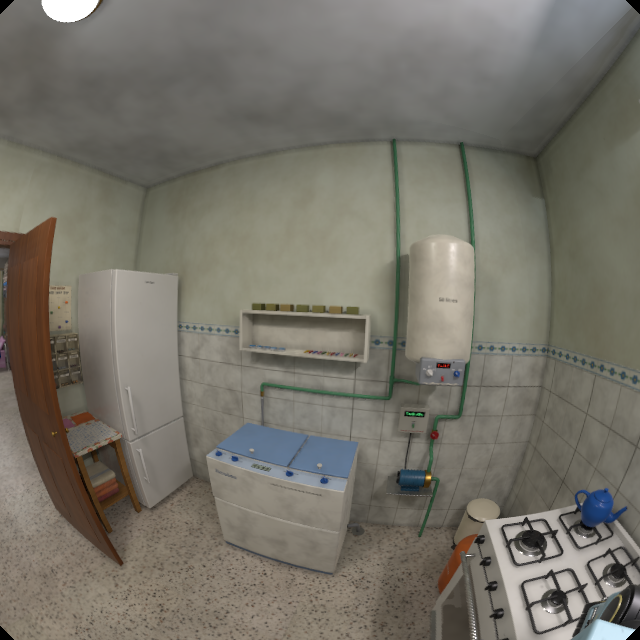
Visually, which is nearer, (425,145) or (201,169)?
(425,145)

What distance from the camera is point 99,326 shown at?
1.384 metres

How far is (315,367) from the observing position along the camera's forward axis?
1.668 m

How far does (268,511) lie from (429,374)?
3.671 ft

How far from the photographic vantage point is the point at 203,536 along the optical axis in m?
1.334

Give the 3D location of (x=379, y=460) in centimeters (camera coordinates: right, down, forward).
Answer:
(39.8, 94.1, 158.8)

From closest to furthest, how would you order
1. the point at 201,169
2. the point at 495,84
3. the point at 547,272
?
the point at 495,84, the point at 547,272, the point at 201,169

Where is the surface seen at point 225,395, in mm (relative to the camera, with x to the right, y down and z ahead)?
(-711, 568, 1868)

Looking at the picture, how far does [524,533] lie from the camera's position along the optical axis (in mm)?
514

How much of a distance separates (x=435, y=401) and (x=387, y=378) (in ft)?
1.120

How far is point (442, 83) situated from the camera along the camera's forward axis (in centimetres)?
83.1

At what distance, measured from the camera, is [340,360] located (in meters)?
1.624

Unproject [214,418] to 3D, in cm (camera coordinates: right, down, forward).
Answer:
(-84.1, 78.5, 191.5)

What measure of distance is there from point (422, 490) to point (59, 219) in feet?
10.564

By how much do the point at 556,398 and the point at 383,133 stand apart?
1942 mm

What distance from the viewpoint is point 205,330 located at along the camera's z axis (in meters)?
1.882

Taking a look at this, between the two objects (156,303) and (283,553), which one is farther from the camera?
(156,303)

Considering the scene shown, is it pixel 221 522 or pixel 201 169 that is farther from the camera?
pixel 201 169

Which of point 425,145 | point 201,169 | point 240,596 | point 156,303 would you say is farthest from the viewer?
point 201,169

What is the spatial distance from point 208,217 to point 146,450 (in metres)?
1.833

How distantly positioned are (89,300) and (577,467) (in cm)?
314.6

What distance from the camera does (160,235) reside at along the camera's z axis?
1990 mm

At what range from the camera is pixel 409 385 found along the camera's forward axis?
59.81 inches
